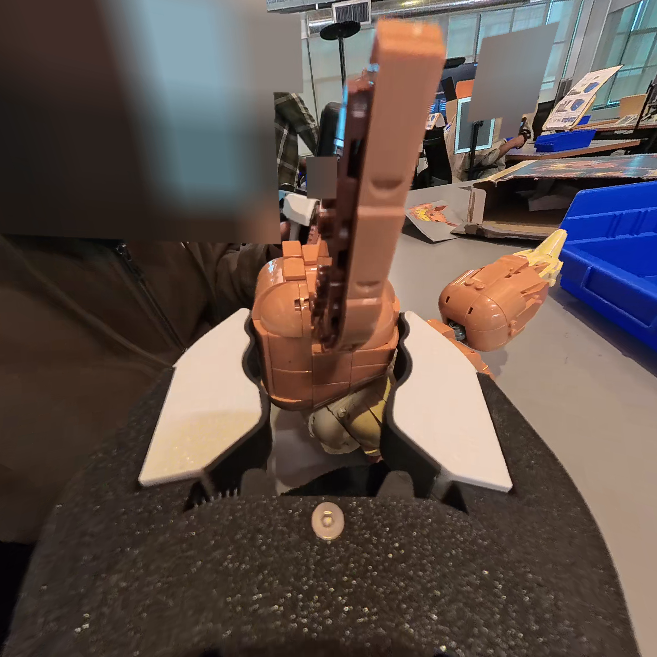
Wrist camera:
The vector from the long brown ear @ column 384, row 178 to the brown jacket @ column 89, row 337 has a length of 274 mm.
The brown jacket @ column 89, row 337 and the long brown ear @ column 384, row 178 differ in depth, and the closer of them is the long brown ear.
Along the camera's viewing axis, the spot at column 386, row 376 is 130 mm out.
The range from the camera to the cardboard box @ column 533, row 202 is 561 mm.
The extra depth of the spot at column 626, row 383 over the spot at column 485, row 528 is 153 mm.
